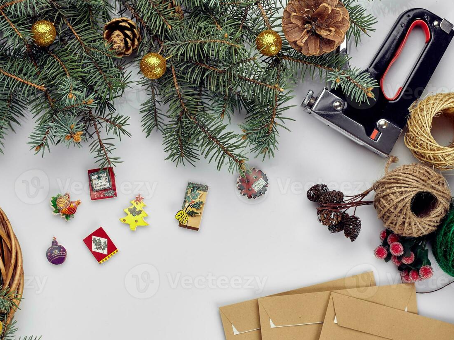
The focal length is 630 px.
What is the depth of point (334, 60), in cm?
68.3
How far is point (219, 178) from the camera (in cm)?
74.1
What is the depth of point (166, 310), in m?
0.741
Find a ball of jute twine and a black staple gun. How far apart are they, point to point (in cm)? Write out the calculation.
Ball of jute twine: at (411, 199), depth ≈ 68.9 cm
Black staple gun: at (381, 107), depth ≈ 72.1 cm
Offset across the image ≈ 10.8 cm
Depth offset = 72.1 - 68.9 = 3.2 cm
Distance = sqrt(offset across the image^2 + depth offset^2) = sqrt(10.8^2 + 3.2^2) = 11.3 cm
